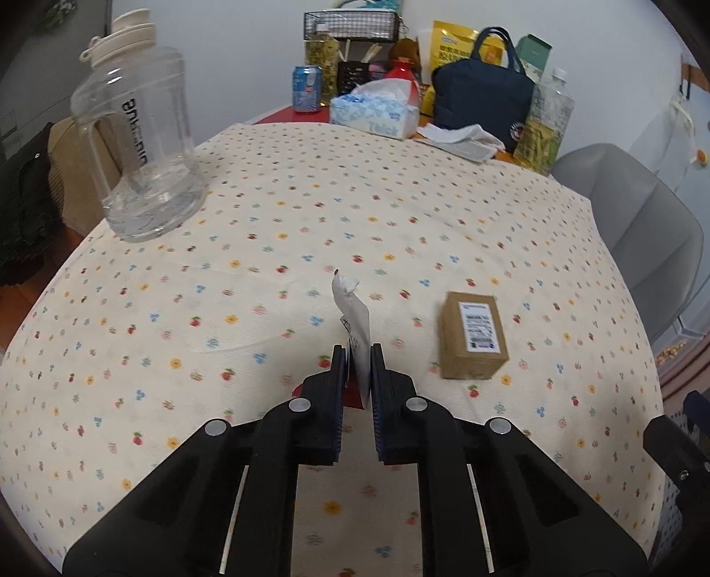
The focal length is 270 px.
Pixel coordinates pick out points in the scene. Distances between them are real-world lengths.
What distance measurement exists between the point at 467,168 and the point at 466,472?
1.317 feet

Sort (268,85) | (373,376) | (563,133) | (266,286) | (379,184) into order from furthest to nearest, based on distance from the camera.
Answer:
(268,85)
(563,133)
(379,184)
(266,286)
(373,376)

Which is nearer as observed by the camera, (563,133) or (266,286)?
(266,286)

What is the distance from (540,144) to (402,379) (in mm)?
531

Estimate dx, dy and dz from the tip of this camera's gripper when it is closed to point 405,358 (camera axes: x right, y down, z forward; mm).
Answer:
(30, 8, 23)

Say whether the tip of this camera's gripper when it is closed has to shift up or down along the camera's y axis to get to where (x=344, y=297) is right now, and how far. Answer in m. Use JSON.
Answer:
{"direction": "up", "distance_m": 0.030}

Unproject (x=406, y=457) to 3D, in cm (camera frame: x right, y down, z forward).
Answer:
(1.4, 4.7, 6.2)

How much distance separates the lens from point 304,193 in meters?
0.264

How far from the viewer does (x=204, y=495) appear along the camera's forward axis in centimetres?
3.9

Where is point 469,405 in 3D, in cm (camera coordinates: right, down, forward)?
(6.5, 6.9, 13.4)

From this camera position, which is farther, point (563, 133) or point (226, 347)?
point (563, 133)

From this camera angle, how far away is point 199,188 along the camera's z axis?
239mm

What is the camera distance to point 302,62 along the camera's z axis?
0.657m

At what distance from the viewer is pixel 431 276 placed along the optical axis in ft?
0.657

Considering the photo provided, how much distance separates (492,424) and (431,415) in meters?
0.018

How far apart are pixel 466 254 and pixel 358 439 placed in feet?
0.562

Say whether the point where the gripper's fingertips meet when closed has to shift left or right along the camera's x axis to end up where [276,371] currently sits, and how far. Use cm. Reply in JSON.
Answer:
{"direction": "left", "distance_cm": 4.3}

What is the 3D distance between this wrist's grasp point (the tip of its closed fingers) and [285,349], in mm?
45

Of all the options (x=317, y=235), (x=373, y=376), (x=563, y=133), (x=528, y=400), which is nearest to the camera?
(x=373, y=376)

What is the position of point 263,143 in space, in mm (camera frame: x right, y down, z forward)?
(-141, -218, 366)

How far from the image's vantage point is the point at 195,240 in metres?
0.209

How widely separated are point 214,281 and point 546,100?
57.2 cm

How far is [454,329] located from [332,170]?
24.2 centimetres

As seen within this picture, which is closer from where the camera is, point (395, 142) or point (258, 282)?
point (258, 282)

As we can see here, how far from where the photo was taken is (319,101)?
0.503m

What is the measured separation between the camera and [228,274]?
18.6cm

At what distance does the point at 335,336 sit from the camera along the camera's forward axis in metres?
0.160
